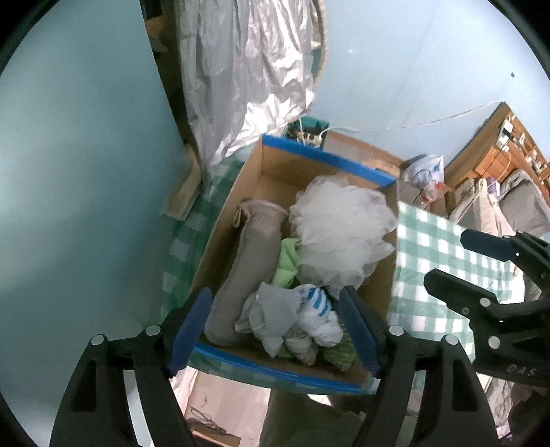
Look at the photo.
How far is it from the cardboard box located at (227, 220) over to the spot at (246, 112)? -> approx. 28.8 centimetres
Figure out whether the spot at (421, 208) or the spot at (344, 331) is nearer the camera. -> the spot at (344, 331)
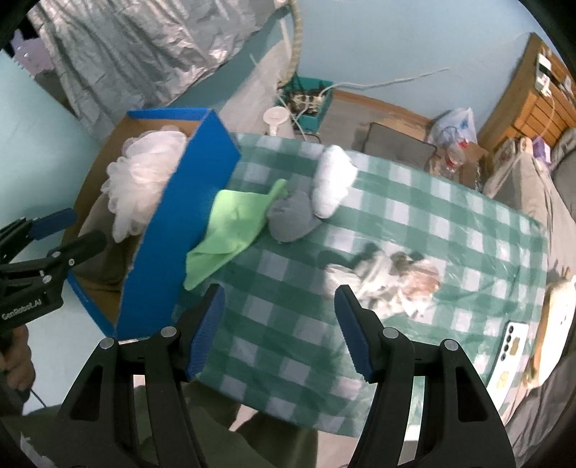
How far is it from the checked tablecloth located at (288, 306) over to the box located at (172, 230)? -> approx. 16.5 centimetres
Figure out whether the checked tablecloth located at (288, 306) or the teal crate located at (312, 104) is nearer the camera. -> the checked tablecloth
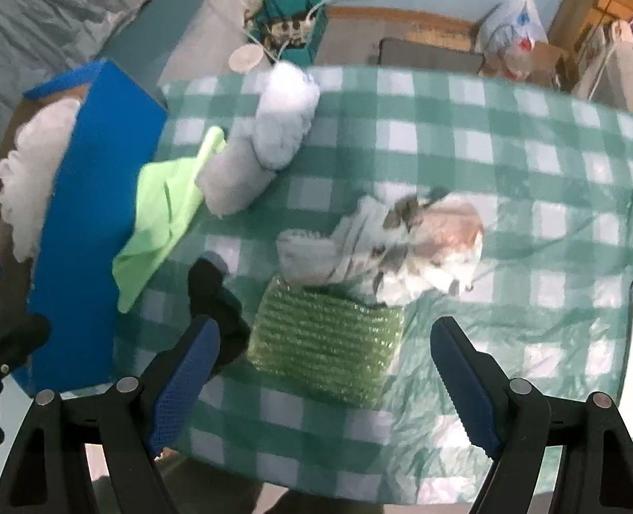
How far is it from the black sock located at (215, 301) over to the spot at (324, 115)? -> approx. 18.3 centimetres
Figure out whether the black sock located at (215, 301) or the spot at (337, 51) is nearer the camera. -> the black sock located at (215, 301)
